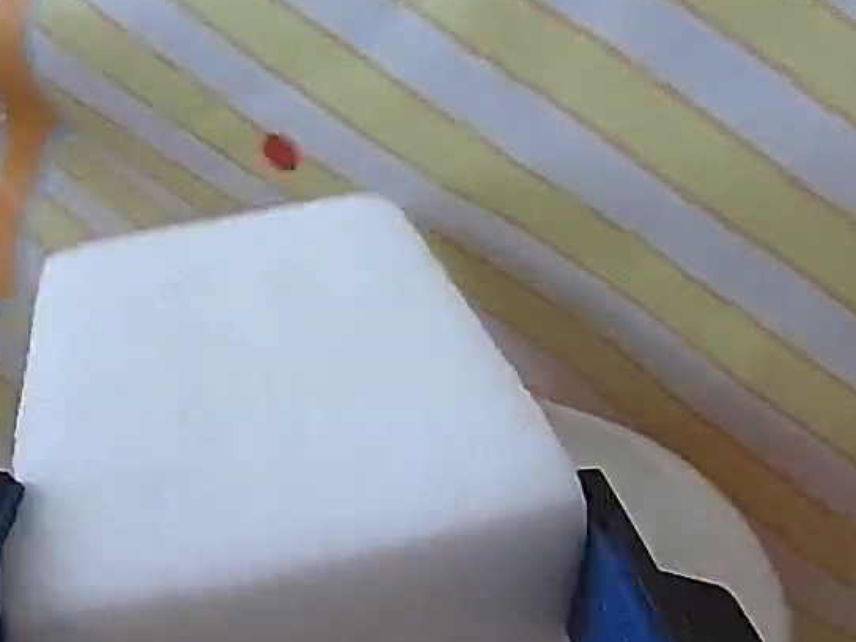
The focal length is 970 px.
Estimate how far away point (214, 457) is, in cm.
11.7
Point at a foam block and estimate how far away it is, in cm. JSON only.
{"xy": [299, 499], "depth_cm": 10.8}
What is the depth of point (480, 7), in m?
0.171
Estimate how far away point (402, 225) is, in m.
0.165
